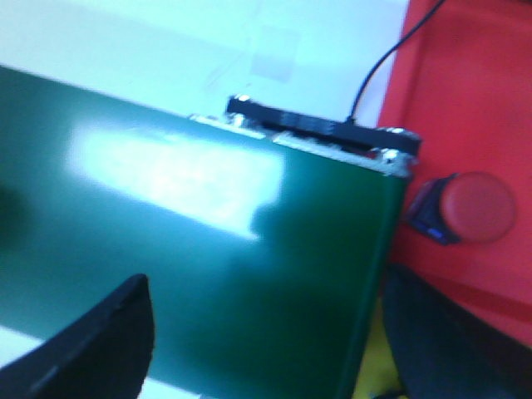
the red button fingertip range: 15.0cm.
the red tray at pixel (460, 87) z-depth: 29.8cm.
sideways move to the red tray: 13.8cm to the right.
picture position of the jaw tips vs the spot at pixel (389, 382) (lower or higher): Higher.
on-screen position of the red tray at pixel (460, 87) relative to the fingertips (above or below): Above.
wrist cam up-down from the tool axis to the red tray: 3.5cm up.
